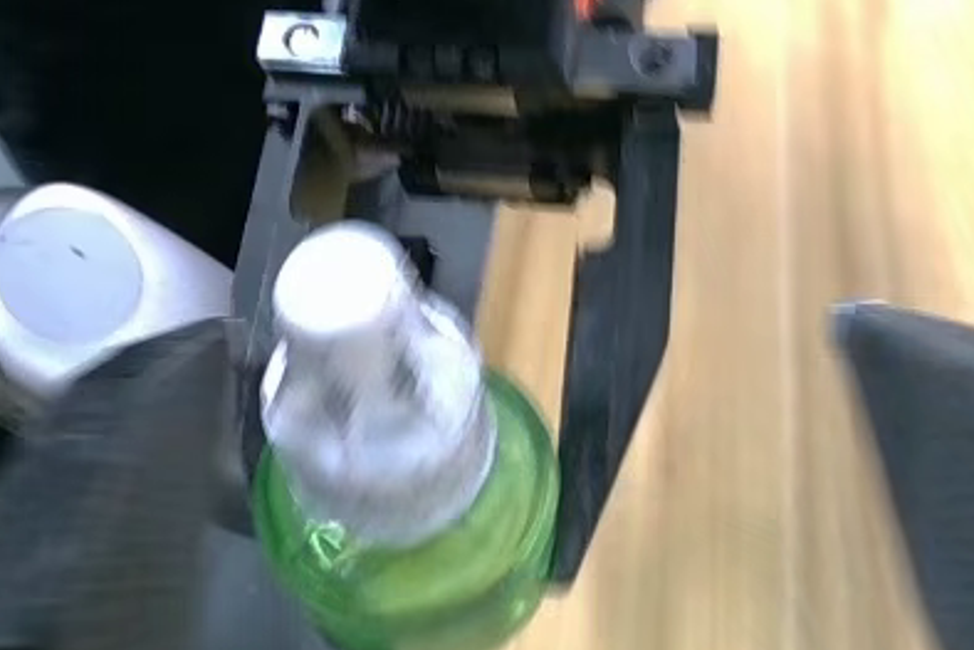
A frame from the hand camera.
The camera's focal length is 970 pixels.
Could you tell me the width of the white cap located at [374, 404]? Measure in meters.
0.026 meters
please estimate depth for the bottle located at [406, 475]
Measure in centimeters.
10.9 centimeters
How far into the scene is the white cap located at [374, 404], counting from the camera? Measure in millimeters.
105 millimeters
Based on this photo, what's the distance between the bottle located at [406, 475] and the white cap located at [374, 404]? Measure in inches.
0.4 inches
